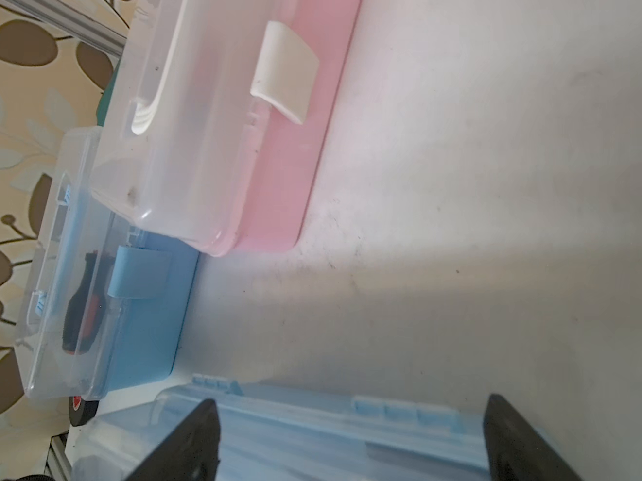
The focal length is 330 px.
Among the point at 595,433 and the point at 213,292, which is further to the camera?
the point at 213,292

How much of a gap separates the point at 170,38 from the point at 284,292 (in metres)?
0.188

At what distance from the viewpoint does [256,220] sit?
0.250 meters

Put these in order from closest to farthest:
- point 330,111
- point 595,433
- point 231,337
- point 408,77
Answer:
1. point 595,433
2. point 408,77
3. point 330,111
4. point 231,337

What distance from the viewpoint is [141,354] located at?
0.369m

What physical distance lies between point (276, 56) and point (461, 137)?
130 millimetres

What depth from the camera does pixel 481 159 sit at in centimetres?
18.7

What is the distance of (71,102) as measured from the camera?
0.686m

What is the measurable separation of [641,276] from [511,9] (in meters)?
0.155

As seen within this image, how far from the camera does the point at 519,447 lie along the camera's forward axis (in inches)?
2.96

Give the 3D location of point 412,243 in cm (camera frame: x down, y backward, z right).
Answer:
(0.2, -20.8, 6.0)

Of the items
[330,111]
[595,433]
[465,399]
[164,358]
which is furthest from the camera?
[164,358]

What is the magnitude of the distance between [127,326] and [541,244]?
380mm

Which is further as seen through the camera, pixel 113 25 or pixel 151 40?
pixel 113 25

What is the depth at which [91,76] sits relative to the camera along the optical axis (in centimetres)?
70.4

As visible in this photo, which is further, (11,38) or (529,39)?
(11,38)

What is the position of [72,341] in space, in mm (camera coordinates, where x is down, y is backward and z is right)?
(97, -352, -255)

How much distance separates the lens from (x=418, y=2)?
232mm

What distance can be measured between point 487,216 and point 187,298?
33.2 centimetres

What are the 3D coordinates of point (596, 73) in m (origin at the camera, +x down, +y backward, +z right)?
(-0.079, -0.156, 0.139)

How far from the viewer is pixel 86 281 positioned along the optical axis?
354mm

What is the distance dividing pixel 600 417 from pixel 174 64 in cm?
28.3

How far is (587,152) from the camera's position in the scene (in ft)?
0.506
